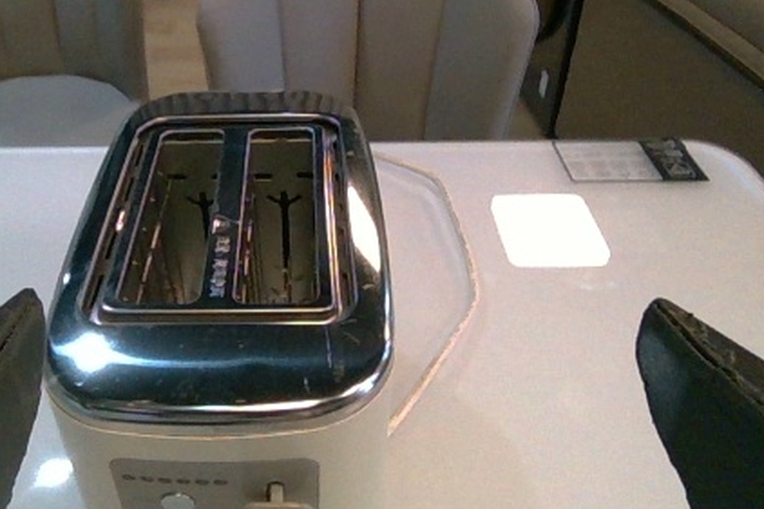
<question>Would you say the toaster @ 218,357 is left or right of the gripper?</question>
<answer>left</answer>
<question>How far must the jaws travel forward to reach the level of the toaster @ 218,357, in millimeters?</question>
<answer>132</answer>
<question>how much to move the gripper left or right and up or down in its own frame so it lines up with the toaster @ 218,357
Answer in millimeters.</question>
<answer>left: 33 / down: 141</answer>
